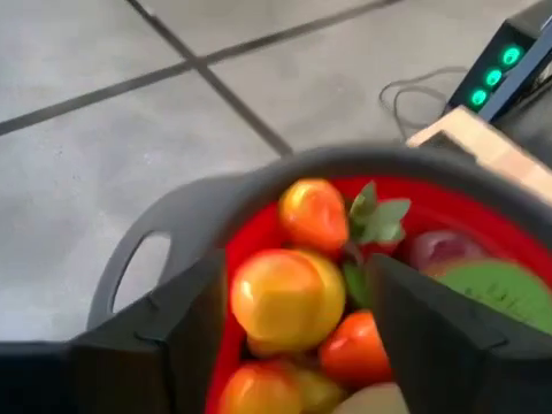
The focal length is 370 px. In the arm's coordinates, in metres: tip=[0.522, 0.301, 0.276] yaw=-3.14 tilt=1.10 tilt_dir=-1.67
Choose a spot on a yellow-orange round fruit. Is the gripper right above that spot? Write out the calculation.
Yellow-orange round fruit: at (260, 390)
Spot straight below the gripper: (270, 334)
Offset right in the image ~ -0.003 m
Offset up in the image ~ -0.019 m
Image right, in the arm's axes = (cos(yaw), sin(yaw)) = (cos(-3.14), sin(-3.14)) = (-1.000, -0.002)
Image up, in the arm's axes = (-sin(yaw), cos(yaw)) = (0.002, -1.000)
Move = offset right * image right + offset up * image up = -0.003 * (-1.000, -0.002) + (-0.019) * (0.002, -1.000) = (0.003, 0.019) m
Goal = tip + move = (0.522, 0.301) + (0.003, 0.019) = (0.525, 0.320) m
Length of the move = sqrt(0.003**2 + 0.019**2) = 0.019 m
Lined up (within 0.02 m)? 0.019 < 0.02, so yes
